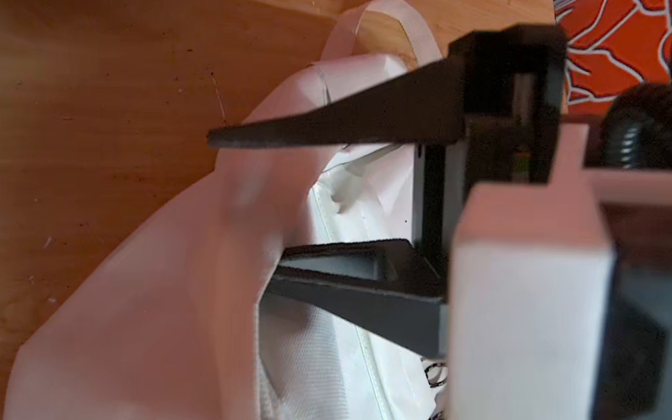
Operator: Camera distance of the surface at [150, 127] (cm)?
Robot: 32.1cm
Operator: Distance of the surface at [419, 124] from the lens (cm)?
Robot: 12.7cm
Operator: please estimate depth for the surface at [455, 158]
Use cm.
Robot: 13.5cm
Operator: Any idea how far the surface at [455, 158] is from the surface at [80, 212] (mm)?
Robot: 243mm
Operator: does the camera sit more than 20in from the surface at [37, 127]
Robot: Nope
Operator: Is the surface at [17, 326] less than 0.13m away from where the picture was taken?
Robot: Nope
